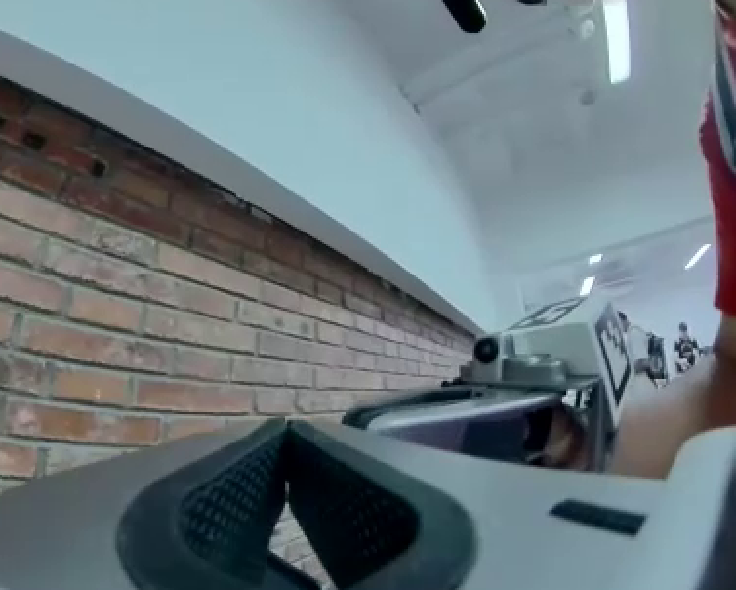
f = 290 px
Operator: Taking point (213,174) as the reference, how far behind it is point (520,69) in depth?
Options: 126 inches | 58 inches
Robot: 58 inches
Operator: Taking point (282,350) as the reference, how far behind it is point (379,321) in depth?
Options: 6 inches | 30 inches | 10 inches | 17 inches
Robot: 17 inches
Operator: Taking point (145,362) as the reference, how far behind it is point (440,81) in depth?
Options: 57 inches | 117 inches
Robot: 57 inches
